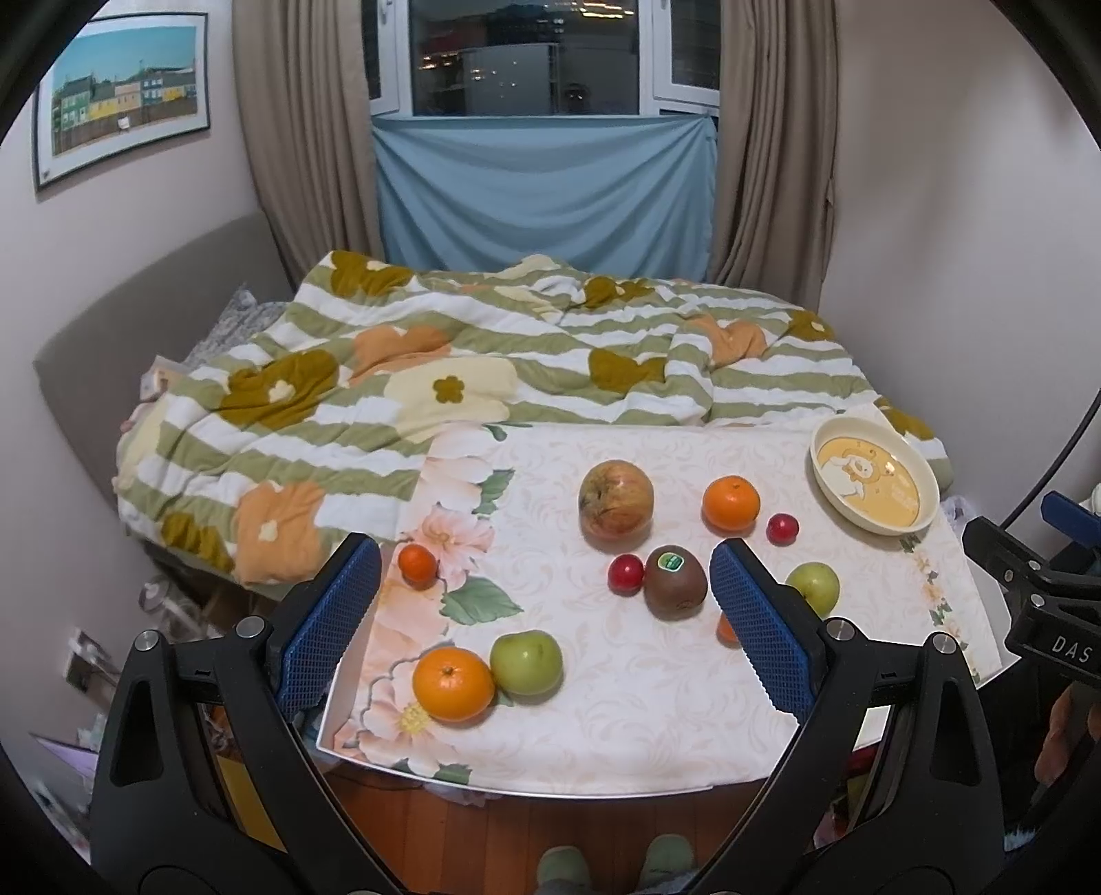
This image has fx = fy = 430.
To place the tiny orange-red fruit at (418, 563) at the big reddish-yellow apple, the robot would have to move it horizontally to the right in the image.
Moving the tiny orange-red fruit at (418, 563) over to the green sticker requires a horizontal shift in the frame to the right.
